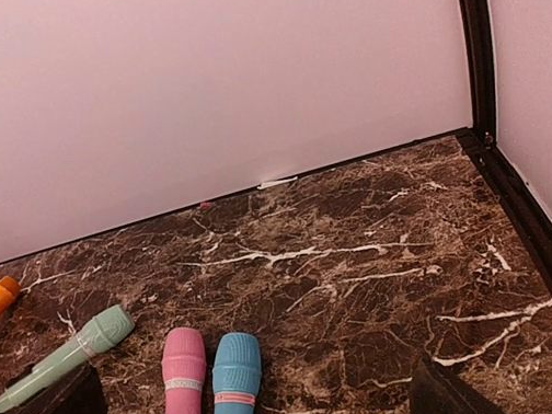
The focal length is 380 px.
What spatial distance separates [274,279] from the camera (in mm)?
427

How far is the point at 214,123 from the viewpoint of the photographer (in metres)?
0.53

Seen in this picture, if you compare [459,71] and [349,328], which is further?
[459,71]

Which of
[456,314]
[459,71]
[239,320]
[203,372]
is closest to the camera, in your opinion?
[456,314]

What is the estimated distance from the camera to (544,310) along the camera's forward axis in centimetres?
27.7

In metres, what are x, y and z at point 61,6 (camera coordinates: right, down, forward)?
(-0.291, -0.276, 0.405)

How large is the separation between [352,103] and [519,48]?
24.4cm

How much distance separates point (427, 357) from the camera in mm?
294

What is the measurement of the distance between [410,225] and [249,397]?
0.26 metres

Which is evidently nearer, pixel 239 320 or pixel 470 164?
pixel 239 320

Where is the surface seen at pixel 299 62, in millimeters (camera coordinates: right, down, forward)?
(33, -191, 475)

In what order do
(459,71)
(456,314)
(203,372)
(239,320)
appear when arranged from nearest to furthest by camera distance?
(456,314), (203,372), (239,320), (459,71)

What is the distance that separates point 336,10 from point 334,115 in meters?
0.15

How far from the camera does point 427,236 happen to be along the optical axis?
1.291 ft

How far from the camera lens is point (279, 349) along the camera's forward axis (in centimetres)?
35.5

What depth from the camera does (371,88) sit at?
495mm

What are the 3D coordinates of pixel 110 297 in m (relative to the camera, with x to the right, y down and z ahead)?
(-0.240, 0.133, 0.500)

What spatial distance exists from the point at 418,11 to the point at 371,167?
22.5 cm

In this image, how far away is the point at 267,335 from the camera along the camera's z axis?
1.225 ft

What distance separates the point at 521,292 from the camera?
0.30 metres

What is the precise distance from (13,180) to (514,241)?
2.608 feet

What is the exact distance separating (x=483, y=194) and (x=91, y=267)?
589 mm
